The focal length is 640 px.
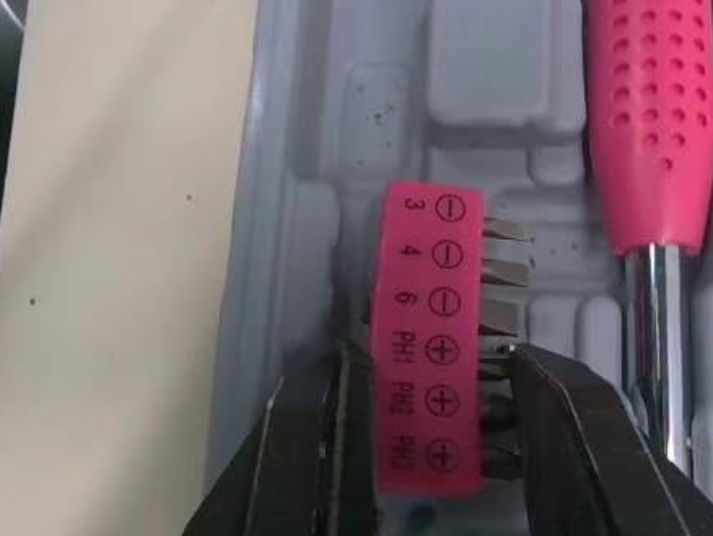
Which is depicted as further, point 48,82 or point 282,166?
point 48,82

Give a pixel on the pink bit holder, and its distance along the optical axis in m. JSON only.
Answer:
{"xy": [433, 266], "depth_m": 0.098}

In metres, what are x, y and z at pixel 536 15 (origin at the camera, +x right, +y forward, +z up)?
(0.031, 0.111, 0.043)

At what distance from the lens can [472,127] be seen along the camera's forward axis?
0.112 metres

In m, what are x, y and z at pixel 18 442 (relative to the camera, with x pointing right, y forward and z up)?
(-0.066, 0.126, -0.034)

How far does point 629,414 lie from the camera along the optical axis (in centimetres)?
7.2

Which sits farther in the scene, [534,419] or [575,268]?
[575,268]

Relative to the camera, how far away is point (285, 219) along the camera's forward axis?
4.54 inches

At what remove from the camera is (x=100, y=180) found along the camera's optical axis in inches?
5.37

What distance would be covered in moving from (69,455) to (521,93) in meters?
0.107

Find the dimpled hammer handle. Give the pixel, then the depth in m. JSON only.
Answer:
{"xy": [663, 70], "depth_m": 0.103}

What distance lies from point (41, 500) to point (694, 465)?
116 millimetres

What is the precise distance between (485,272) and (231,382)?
0.152 feet

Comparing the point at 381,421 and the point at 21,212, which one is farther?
the point at 21,212

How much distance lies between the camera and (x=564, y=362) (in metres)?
0.088

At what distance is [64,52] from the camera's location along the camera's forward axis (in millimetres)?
145

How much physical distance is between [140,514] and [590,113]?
108 millimetres

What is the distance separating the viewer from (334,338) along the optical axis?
0.111m

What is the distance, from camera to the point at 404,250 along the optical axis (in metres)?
0.099
